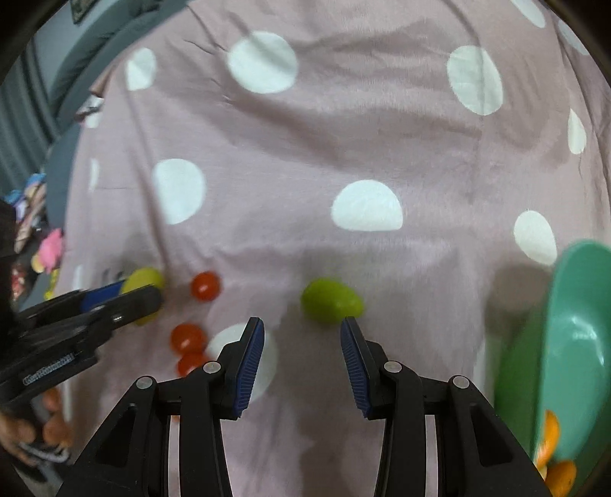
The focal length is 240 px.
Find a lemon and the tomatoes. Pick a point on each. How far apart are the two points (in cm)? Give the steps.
Lemon: at (143, 281), depth ≈ 14.1 cm
Tomatoes: at (206, 285), depth ≈ 20.7 cm
Offset in the image plane ≈ 2.5 cm
Depth offset = 20.7 − 14.1 = 6.6 cm
Distance = √(offset in the image plane² + depth offset²) = √(2.5² + 6.6²) = 7.1 cm
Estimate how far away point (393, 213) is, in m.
0.211
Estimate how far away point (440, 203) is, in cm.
20.3
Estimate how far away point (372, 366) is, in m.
0.078
